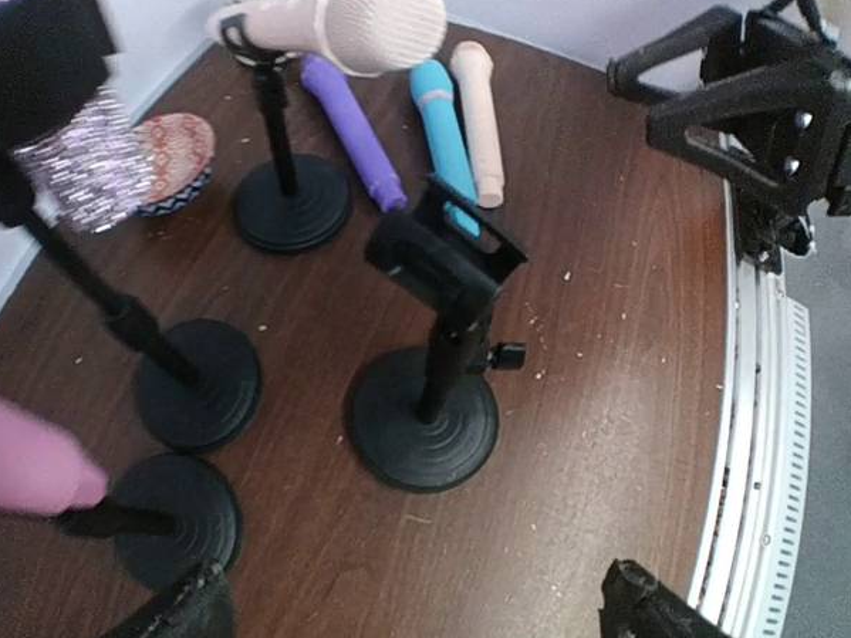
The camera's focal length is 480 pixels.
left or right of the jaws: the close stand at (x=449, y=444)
right
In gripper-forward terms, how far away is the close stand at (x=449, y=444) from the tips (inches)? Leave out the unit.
8.6
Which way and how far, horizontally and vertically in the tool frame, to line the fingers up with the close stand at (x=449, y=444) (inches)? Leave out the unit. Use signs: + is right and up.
0.9, -4.7
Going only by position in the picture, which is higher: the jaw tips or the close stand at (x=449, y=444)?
the close stand at (x=449, y=444)
